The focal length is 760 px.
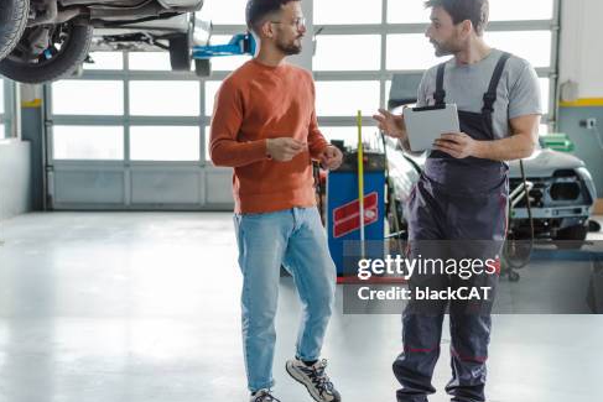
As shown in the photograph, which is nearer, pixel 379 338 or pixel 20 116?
pixel 379 338

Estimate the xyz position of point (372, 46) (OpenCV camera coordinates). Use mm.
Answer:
(952, -2092, 10221)

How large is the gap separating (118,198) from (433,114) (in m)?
8.63

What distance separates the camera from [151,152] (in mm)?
10597

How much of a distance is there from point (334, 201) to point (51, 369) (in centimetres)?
263

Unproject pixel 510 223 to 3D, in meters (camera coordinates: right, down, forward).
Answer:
(1.67, 0.18, 6.10)

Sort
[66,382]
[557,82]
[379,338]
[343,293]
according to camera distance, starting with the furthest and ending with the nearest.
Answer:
[557,82], [343,293], [379,338], [66,382]

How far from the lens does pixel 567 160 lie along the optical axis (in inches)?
252

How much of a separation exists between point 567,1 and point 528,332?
701cm

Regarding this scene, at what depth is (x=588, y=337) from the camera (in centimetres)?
422

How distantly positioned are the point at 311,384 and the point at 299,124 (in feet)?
3.47

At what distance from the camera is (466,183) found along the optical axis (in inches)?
104

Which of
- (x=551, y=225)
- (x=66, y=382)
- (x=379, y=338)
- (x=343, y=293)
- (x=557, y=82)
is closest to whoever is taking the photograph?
(x=66, y=382)

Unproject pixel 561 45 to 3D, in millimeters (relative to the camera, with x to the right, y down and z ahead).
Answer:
(3457, -2077, 10154)

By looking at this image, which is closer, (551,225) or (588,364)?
(588,364)

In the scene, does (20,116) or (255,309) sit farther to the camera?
(20,116)

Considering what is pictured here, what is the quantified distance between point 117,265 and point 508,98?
454 cm

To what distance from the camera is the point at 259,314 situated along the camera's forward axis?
109 inches

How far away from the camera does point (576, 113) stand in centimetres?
1029

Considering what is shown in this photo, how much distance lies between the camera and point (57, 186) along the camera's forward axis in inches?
418

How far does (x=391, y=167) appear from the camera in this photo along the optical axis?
6933 mm

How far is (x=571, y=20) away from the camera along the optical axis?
33.1 ft

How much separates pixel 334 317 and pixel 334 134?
19.5 feet
